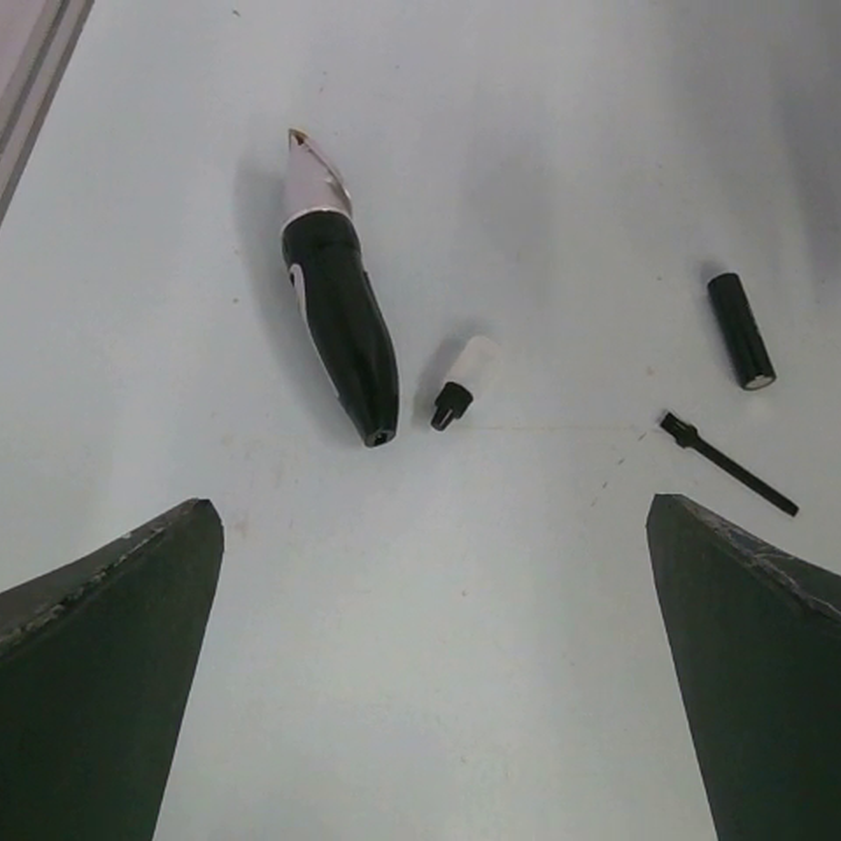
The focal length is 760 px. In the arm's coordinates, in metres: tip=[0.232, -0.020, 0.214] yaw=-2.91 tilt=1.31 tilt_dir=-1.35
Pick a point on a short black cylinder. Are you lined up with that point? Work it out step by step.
Short black cylinder: pixel (726, 288)
Going straight down, the gripper lands at: (420, 662)
Error right in the image ≈ 0.167 m
Error up in the image ≈ 0.197 m
Image right, in the arm's axes = (cos(yaw), sin(yaw)) = (cos(-2.91), sin(-2.91)) = (-0.973, -0.230)
Image up, in the arm's axes = (-sin(yaw), cos(yaw)) = (0.230, -0.973)
Move = error right × image right + error up × image up = 0.167 × (-0.973, -0.230) + 0.197 × (0.230, -0.973) = (-0.117, -0.230) m
New position = tip + move = (0.232, -0.020) + (-0.117, -0.230) = (0.115, -0.250) m
Distance to move = √((-0.117)² + (-0.230)²) = 0.258 m
Lined up (within 0.02 m)? 0.258 ≥ 0.02, so no
